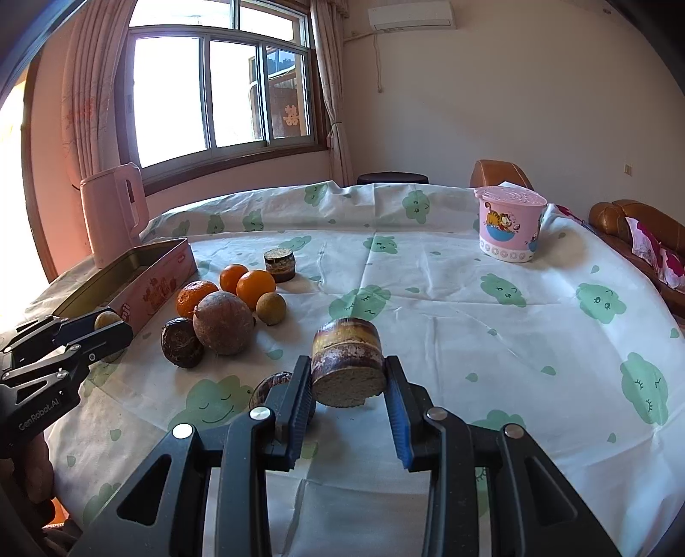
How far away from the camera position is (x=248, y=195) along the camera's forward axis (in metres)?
0.466

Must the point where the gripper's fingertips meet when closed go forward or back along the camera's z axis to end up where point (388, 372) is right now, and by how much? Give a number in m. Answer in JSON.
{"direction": "back", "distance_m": 0.028}

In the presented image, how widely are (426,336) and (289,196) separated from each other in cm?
36.5

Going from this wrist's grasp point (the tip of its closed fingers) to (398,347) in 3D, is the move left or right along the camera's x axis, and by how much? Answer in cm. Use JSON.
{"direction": "right", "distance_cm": 3.7}

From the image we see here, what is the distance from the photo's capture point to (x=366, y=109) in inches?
81.33

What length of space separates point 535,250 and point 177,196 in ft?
4.935

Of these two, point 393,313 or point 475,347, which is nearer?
point 475,347

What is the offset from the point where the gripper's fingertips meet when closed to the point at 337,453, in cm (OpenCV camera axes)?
(-0.6, 4.6, -0.9)

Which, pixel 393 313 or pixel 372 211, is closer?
pixel 393 313

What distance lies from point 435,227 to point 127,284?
1.637 ft

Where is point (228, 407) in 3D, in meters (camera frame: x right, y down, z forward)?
(-0.076, 0.072, 0.147)

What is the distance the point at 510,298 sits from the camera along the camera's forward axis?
224mm

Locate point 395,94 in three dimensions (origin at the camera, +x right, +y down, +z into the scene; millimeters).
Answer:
(464, -1853, 1876)

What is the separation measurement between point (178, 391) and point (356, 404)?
0.137m

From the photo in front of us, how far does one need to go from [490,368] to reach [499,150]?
94.74 inches

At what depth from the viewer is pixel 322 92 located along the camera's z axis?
1.847m

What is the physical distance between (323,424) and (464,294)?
0.179 meters

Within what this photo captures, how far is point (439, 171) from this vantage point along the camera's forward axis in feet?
6.915

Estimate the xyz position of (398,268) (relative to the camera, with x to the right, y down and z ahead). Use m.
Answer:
(0.058, -0.030, 0.287)

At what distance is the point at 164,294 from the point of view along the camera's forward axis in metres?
0.263

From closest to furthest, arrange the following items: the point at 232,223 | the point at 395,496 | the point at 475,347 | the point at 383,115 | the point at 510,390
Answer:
the point at 395,496 < the point at 510,390 < the point at 475,347 < the point at 232,223 < the point at 383,115

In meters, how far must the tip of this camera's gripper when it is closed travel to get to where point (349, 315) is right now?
0.090

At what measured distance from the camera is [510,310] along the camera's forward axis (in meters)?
0.208

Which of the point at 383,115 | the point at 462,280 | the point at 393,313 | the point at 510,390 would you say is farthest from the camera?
the point at 383,115

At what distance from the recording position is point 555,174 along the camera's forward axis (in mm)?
1576

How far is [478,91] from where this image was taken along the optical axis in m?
1.537

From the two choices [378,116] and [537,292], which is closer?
[537,292]
